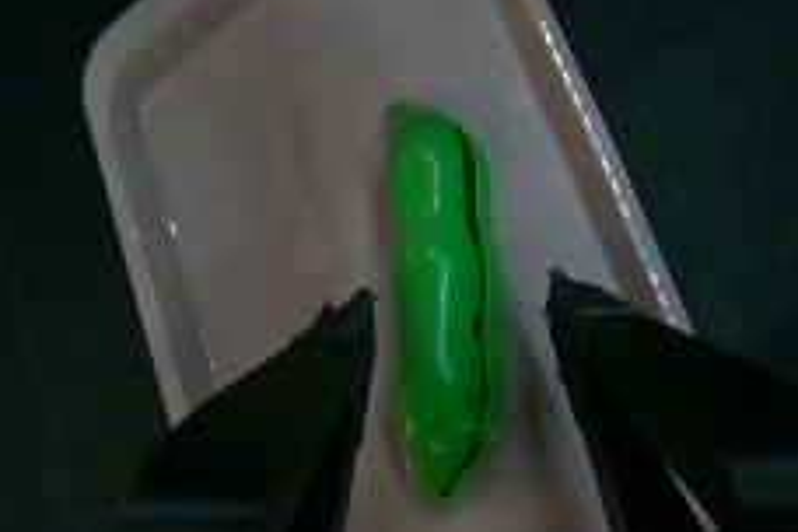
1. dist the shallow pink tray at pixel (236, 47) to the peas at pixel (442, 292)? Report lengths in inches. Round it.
5 inches
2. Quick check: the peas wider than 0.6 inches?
Yes
